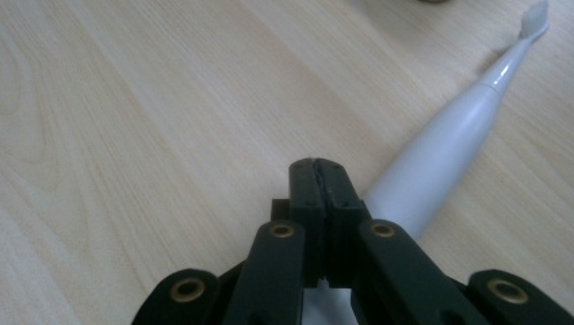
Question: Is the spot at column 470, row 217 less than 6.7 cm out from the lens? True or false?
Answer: False.

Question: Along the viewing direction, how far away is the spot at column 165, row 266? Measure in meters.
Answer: 0.112 m.

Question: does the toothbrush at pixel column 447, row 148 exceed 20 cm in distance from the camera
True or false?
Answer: False.

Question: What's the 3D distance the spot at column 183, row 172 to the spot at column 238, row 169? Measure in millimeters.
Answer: 24 mm.

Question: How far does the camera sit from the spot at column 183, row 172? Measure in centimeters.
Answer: 12.8 cm.

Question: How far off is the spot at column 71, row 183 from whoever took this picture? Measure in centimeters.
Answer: 12.2 cm.

